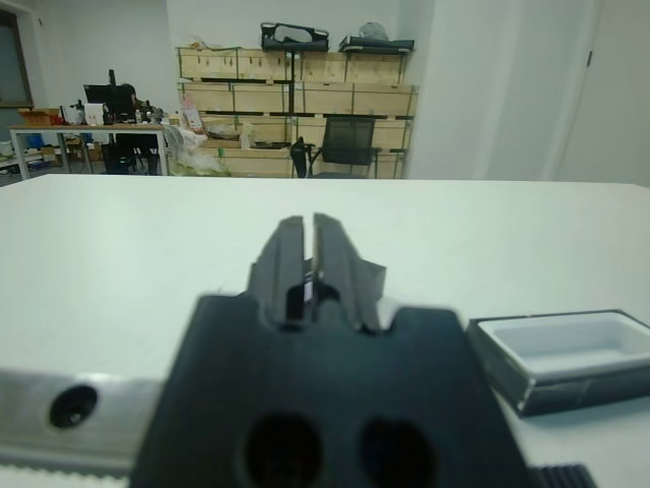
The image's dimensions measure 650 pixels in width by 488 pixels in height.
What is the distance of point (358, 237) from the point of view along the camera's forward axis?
0.354m

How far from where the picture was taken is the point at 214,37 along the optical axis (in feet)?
8.497

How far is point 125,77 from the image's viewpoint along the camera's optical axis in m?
3.118

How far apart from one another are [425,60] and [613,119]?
1318 mm

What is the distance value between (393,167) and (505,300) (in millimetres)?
2535

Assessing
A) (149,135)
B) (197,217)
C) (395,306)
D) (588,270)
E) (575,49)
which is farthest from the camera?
(149,135)

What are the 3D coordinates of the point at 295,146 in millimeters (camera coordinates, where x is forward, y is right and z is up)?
(2276, -91, 748)

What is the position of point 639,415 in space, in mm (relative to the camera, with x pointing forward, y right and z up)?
(139, 165, -84)

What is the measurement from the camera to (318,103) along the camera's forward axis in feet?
7.992

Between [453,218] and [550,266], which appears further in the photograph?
[453,218]

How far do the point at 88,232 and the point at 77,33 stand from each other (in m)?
3.996

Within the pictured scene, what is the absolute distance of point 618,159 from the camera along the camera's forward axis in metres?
1.879

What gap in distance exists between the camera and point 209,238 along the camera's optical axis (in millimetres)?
343

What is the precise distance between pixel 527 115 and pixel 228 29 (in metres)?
2.566

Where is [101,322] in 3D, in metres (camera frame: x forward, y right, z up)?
(0.202, -0.140, -0.052)

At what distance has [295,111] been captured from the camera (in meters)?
2.473

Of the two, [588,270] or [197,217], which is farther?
[197,217]

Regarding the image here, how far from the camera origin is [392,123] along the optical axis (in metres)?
2.468

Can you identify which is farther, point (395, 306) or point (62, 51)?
point (62, 51)

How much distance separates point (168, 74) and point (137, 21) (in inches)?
21.39

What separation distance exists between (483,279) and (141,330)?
27.5 cm

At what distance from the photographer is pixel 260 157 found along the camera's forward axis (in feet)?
8.279

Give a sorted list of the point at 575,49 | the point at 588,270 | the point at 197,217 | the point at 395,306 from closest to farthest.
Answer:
the point at 395,306
the point at 588,270
the point at 197,217
the point at 575,49
